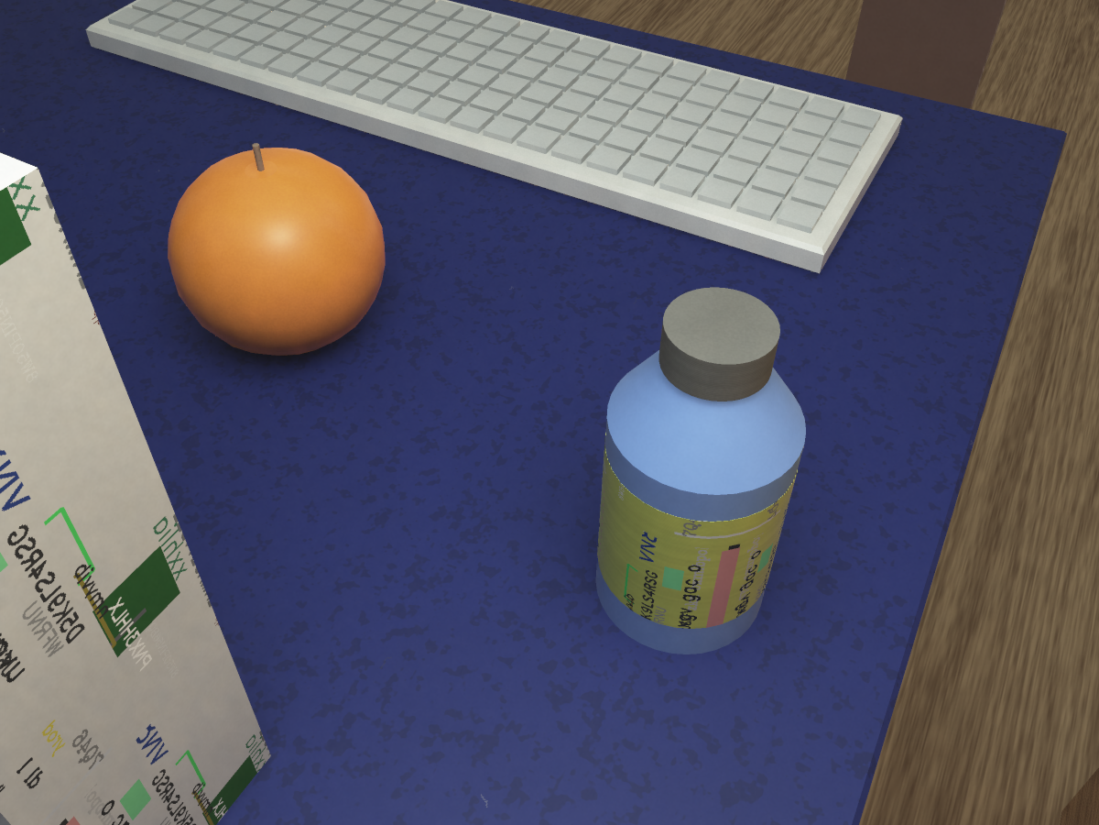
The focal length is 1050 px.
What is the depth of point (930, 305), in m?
0.453
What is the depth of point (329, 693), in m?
0.322
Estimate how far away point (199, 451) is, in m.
0.391
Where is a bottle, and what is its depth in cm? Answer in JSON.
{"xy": [697, 476], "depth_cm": 27.5}
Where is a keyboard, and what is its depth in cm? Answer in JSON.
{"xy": [539, 109], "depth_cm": 53.0}
